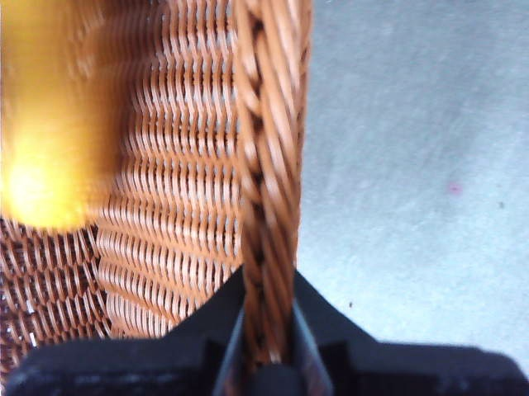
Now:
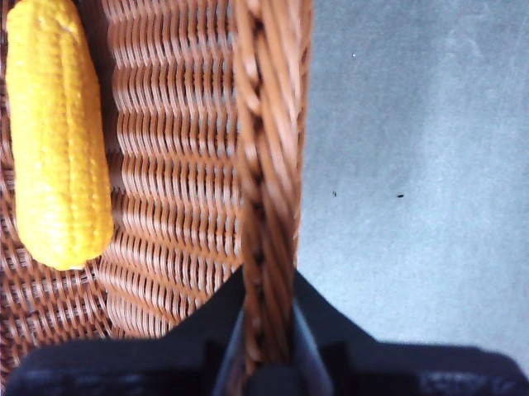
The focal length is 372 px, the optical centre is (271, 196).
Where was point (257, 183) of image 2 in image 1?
moved
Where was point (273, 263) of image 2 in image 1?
moved
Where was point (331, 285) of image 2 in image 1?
[473, 299]
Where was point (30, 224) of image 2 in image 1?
hidden
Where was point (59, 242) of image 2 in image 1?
hidden
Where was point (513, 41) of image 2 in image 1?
out of view
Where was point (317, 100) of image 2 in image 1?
[509, 105]
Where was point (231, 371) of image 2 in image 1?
on the gripper
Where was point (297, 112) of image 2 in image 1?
moved
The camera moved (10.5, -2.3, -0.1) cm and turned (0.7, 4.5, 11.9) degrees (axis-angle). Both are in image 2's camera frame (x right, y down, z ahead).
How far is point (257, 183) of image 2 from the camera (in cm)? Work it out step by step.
Same point in image 1: it moved, so can't triangulate
Depth ≈ 9.4 cm
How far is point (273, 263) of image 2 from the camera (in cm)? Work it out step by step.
Same point in image 1: it moved, so can't triangulate
Depth ≈ 9.6 cm
